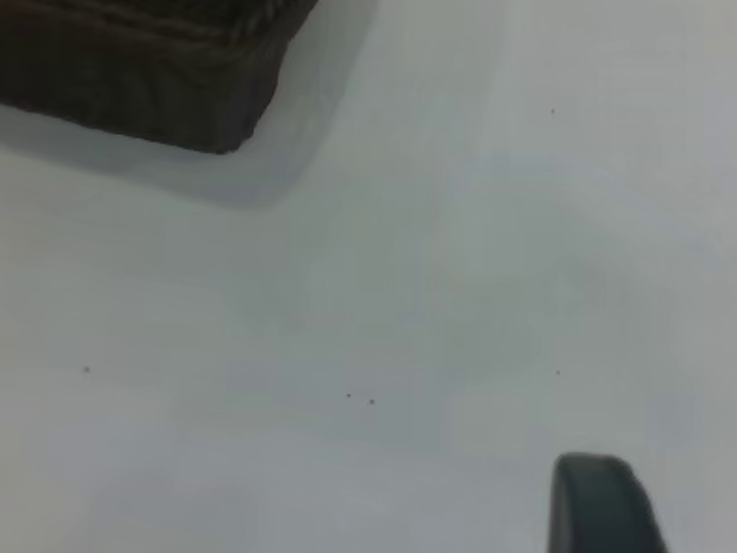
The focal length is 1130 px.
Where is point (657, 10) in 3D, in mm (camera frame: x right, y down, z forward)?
(147, -136, 583)

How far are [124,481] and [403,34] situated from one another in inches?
10.24

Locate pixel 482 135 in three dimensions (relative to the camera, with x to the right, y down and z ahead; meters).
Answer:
(0.054, -0.067, 0.537)

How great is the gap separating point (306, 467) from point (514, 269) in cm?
12.9

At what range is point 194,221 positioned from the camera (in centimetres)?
50.3

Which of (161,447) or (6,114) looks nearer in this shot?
(161,447)

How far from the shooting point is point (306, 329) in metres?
0.481

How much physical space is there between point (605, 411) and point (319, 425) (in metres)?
0.117

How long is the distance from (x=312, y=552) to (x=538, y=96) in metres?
0.247

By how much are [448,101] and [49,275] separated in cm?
20.4

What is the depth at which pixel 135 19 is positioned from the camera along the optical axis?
1.345 feet

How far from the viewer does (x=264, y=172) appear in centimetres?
51.9

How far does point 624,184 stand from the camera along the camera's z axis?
528 mm

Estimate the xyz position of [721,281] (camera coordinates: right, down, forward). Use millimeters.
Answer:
(155, 2, 506)

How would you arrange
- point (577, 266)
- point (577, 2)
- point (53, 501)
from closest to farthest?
point (53, 501) < point (577, 266) < point (577, 2)

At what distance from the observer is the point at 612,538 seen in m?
0.106

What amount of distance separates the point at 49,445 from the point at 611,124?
0.295 metres

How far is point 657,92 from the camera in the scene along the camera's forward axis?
0.556 m

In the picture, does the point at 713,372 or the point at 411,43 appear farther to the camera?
the point at 411,43

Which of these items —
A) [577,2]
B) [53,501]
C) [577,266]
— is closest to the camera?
[53,501]

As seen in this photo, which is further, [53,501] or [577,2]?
[577,2]

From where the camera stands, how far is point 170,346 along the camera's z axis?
18.61 inches

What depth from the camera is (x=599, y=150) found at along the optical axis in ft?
1.762
